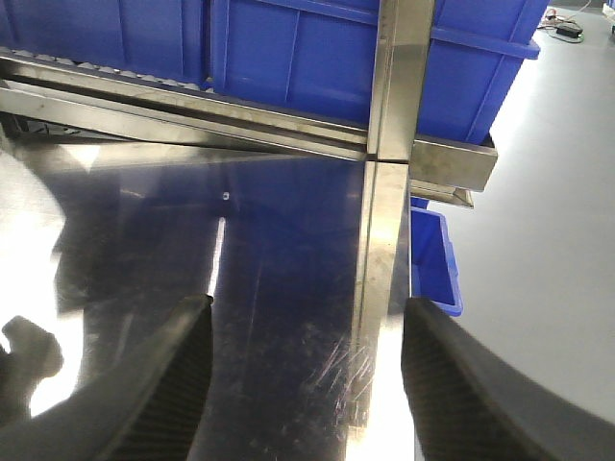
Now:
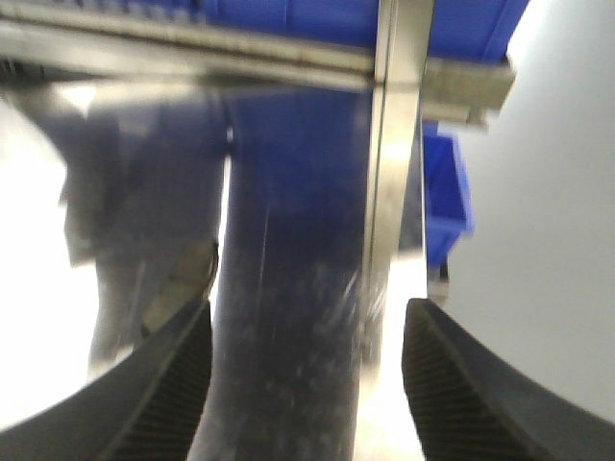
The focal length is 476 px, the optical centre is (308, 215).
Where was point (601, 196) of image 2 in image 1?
[586, 279]
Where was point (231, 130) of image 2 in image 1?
[228, 192]
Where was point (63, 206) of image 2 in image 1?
[56, 258]
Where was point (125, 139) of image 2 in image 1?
[125, 196]
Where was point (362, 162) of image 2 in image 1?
[354, 227]
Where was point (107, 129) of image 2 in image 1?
[108, 186]
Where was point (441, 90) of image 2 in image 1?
[428, 166]
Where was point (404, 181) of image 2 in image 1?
[393, 248]
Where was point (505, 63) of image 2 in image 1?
[489, 143]
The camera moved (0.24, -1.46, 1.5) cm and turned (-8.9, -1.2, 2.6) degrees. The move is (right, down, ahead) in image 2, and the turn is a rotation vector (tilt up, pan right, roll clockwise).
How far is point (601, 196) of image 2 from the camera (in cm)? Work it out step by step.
Match in image 1: (586, 279)
Lens distortion: small
Corrected for the turn = (586, 279) rotated by (8.9, 1.2, -2.6) degrees = (599, 192)
Parallax in y = 192 − 196 = -4 px, too small to triangulate
Depth ≈ 149.8 cm
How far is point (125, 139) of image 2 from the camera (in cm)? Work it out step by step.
Match in image 1: (125, 196)
Lens distortion: small
Corrected for the turn = (125, 196) rotated by (8.9, 1.2, -2.6) degrees = (131, 130)
Parallax in y = 130 − 139 = -9 px, too small to triangulate
Depth ≈ 58.1 cm
